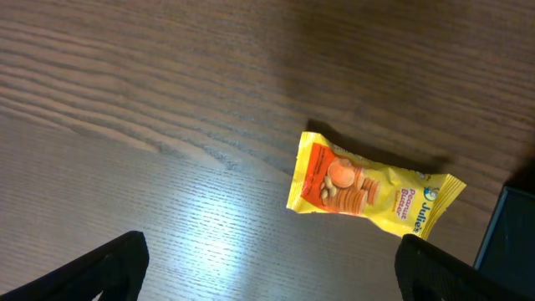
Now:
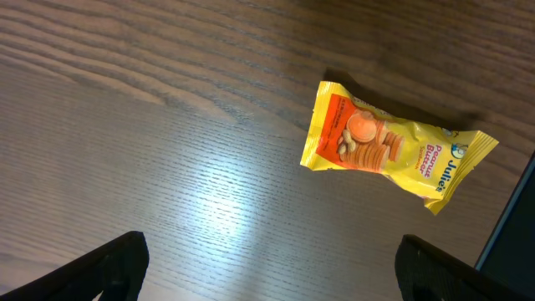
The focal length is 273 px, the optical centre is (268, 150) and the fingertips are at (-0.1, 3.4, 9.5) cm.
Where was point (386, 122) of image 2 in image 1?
[363, 169]
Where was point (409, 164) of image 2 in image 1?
[386, 207]
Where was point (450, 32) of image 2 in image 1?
[417, 86]
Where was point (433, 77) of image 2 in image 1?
[405, 125]
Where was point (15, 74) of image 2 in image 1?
[17, 126]
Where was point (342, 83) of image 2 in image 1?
[322, 133]
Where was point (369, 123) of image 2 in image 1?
[348, 170]
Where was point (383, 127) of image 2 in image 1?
[360, 173]
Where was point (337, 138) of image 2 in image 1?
[319, 183]
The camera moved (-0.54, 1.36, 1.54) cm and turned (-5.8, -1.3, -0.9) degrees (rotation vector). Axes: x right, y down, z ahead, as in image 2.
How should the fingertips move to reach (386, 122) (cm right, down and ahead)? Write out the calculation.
Same point in image 1: (363, 169)
Lens distortion: small
With the camera's turn undone = (363, 169) rotated by (5.8, 1.3, 0.9) degrees = (370, 143)
Shift in y = 143 − 122 = 21 px
Pixels from centre = 143 − 150 = -7 px
Depth = (focal length × move down − pixels from centre × move ahead) ÷ shift = (273 × 1.36 − (-7) × 1.54) ÷ 21 = (371.28 − (-10.78)) ÷ 21 = 382.06 ÷ 21 = 18.2 cm
Right of the camera = (x − centre x) × depth ÷ focal length = (386 − 268) × 18.2 ÷ 273 = 7.9 cm
Down from the camera = (y − centre y) × depth ÷ focal length = (122 − 150) × 18.2 ÷ 273 = -1.9 cm
Offset = (right, down, depth) − fingertips = (7.9, -1.9, 18.2) − (-0.1, 3.4, 9.5) = (8.0, -5.3, 8.7) cm
Between the fingers? no
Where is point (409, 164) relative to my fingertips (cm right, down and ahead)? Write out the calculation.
Same point in image 1: (386, 207)
Lens distortion: small
With the camera's turn undone = (386, 207) rotated by (5.8, 1.3, 0.9) degrees = (391, 181)
Shift in x = 391 − 409 = -18 px
Pixels from centre = 391 − 268 = 123 px
Depth = (focal length × move right − pixels from centre × move ahead) ÷ shift = (273 × (-0.54) − 123 × 1.54) ÷ (-18) = (-147.42 − 189.42) ÷ (-18) = -336.84 ÷ (-18) = 18.7 cm
Right of the camera = (x − centre x) × depth ÷ focal length = (409 − 268) × 18.7 ÷ 273 = 9.7 cm
Down from the camera = (y − centre y) × depth ÷ focal length = (164 − 150) × 18.7 ÷ 273 = 1.0 cm
Offset = (right, down, depth) − fingertips = (9.7, 1.0, 18.7) − (-0.1, 3.4, 9.5) = (9.8, -2.4, 9.2) cm
Between the fingers? no
